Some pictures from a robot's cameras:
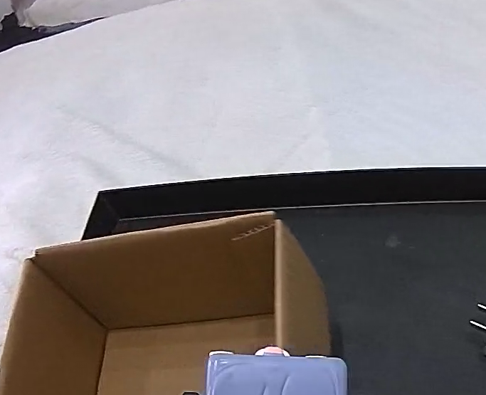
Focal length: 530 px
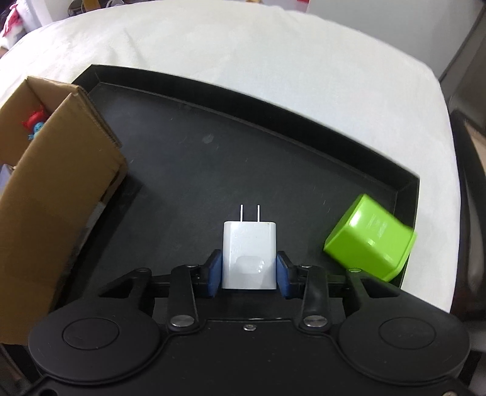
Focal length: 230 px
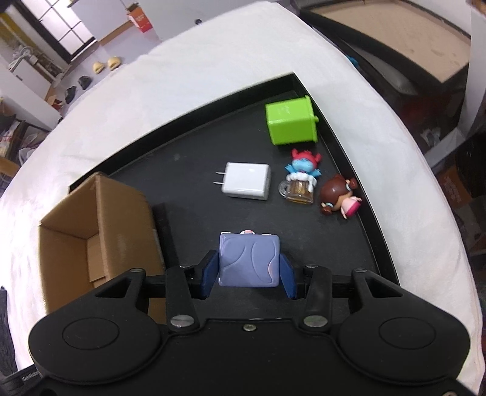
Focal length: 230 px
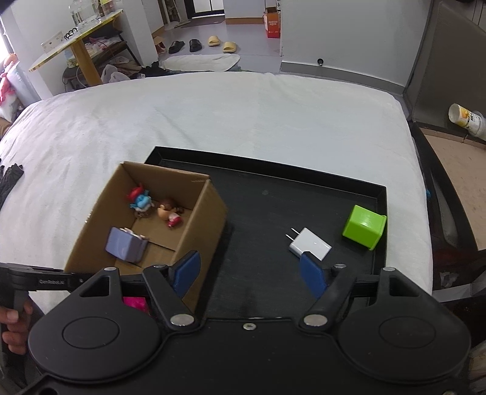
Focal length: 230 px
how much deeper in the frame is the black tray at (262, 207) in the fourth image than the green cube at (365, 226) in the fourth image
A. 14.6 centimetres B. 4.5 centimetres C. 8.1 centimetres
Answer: C. 8.1 centimetres
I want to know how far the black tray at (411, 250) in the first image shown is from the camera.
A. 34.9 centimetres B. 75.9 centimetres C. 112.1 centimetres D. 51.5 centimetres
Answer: A. 34.9 centimetres
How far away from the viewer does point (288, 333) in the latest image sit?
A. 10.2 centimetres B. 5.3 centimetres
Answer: B. 5.3 centimetres
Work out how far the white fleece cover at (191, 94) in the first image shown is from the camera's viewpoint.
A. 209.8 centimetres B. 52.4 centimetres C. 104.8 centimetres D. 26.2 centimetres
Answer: B. 52.4 centimetres
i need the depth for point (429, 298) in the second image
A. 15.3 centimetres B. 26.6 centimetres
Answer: A. 15.3 centimetres
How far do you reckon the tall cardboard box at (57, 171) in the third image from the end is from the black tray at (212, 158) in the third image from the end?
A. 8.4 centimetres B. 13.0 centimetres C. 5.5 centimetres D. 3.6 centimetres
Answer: B. 13.0 centimetres
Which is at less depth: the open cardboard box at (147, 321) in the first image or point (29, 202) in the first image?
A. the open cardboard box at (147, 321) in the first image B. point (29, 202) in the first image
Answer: A. the open cardboard box at (147, 321) in the first image
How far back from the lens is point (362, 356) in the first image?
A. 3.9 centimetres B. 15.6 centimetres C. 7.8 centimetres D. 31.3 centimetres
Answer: D. 31.3 centimetres
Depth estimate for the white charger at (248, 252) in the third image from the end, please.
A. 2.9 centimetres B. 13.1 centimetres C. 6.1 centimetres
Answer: B. 13.1 centimetres
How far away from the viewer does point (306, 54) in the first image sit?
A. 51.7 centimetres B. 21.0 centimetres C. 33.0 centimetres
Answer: A. 51.7 centimetres
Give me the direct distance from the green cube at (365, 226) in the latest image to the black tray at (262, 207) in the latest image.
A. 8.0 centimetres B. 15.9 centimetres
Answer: B. 15.9 centimetres
